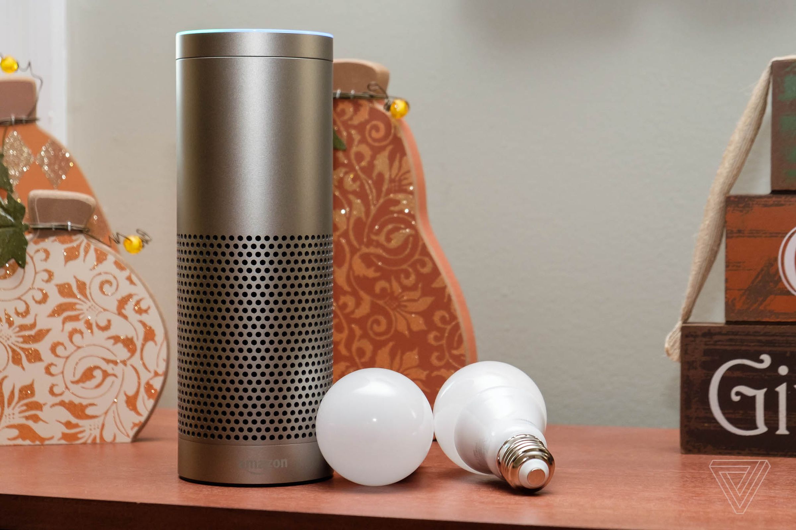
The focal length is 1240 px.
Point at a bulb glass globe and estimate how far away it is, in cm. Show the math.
Pixel: (374, 427)
Opposite edges: (331, 465), (417, 387)
Size in pixels = sqrt((417 - 331)^2 + (465 - 387)^2) = 116 px
Physical size ≈ 5.9 cm
Depth = focal length * physical size / size in pixels = 1240 * 5.9 / 116 = 63.1 cm
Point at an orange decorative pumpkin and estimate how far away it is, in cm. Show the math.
Pixel: (388, 249)
Opposite edges: (353, 60), (431, 401)
Size in pixels = sqrt((431 - 353)^2 + (401 - 60)^2) = 350 px
Physical size ≈ 22.3 cm
Depth = focal length * physical size / size in pixels = 1240 * 22.3 / 350 = 79.0 cm
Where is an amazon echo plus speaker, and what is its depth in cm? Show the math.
Pixel: (253, 252)
Opposite edges: (250, 484), (253, 32)
Size in pixels = sqrt((253 - 250)^2 + (484 - 32)^2) = 452 px
Physical size ≈ 23.5 cm
Depth = focal length * physical size / size in pixels = 1240 * 23.5 / 452 = 64.5 cm
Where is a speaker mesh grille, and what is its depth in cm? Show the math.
Pixel: (253, 335)
Opposite edges: (245, 443), (259, 237)
Size in pixels = sqrt((259 - 245)^2 + (443 - 237)^2) = 206 px
Physical size ≈ 10.8 cm
Depth = focal length * physical size / size in pixels = 1240 * 10.8 / 206 = 65.0 cm
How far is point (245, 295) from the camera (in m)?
0.641
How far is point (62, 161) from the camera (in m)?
0.844
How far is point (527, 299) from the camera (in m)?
0.891
